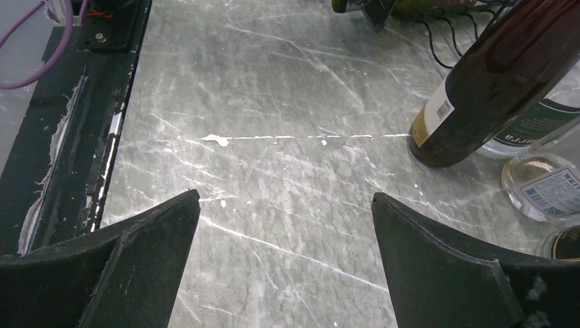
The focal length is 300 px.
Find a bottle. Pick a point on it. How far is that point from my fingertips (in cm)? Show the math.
Where the fingertips would meet: at (283, 200), depth: about 14.9 cm
Bottle: at (522, 55), depth: about 21.3 cm
Forward = object depth - fingertip depth = 21.3 - 14.9 = 6.4 cm
Right of the fingertips: about 17.1 cm
Down from the fingertips: about -9.7 cm
Distance = sqrt(forward^2 + right^2 + down^2) = sqrt(6.4^2 + 17.1^2 + (-9.7)^2) = 20.7 cm
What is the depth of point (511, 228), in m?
0.337
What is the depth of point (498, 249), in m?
0.078
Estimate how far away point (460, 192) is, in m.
0.352
